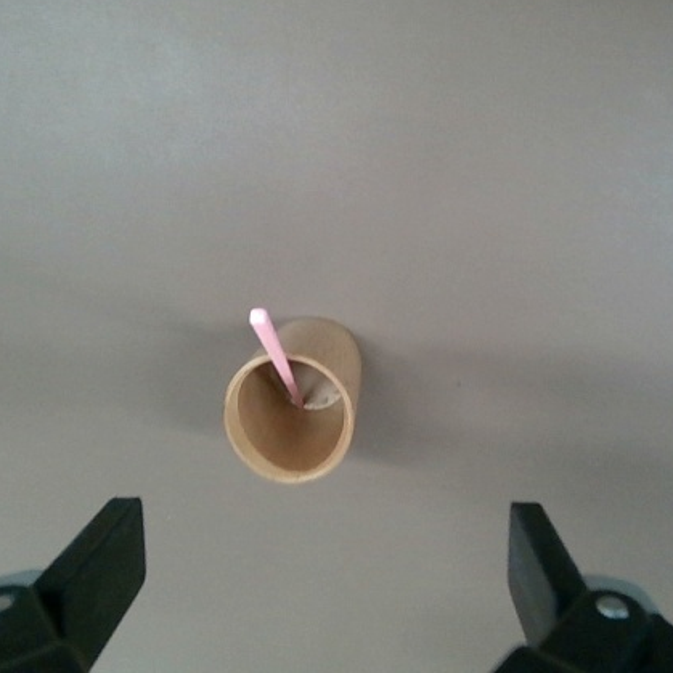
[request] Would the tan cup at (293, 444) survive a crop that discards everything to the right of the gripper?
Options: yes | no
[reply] yes
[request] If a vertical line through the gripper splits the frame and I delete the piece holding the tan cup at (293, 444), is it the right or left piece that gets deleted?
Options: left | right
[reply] left
